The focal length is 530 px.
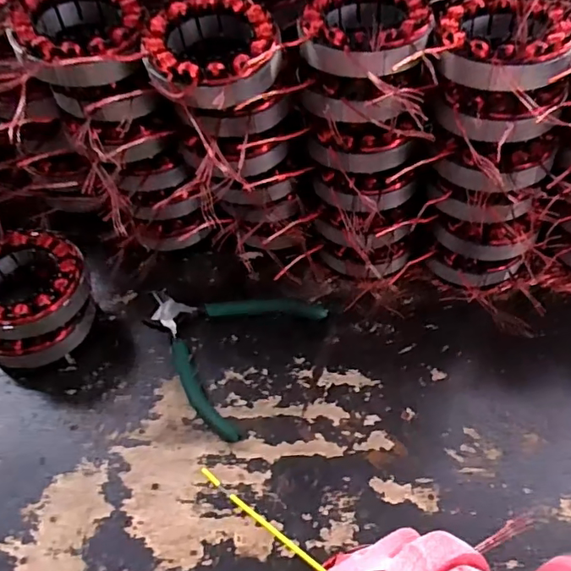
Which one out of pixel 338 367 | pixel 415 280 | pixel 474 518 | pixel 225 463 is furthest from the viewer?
pixel 415 280

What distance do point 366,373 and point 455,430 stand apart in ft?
0.258

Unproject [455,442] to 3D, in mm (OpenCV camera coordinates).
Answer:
(121, 111, 358)

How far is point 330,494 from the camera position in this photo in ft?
1.127

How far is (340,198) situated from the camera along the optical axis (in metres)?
0.400

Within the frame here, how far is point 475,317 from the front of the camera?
1.392 feet

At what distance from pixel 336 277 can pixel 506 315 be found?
0.477 ft

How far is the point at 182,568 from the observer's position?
324 mm

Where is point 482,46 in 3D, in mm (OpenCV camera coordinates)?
(117, -140, 318)

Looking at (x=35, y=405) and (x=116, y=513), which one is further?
(x=35, y=405)

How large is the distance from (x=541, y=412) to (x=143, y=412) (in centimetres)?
29.5

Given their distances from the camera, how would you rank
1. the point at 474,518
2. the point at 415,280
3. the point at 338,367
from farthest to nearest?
the point at 415,280 → the point at 338,367 → the point at 474,518

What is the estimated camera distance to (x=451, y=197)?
15.19 inches

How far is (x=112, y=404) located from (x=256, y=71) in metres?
0.258

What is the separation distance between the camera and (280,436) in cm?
37.5

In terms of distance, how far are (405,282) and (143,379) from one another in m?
0.230

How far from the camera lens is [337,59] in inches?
13.51

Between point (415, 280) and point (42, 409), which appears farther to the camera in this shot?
point (415, 280)

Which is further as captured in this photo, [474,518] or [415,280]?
[415,280]

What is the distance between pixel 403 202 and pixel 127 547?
31.4 centimetres

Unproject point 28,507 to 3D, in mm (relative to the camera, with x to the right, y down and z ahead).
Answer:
(-172, 150, 361)

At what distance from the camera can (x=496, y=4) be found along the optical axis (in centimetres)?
36.3

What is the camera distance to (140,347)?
0.439 m
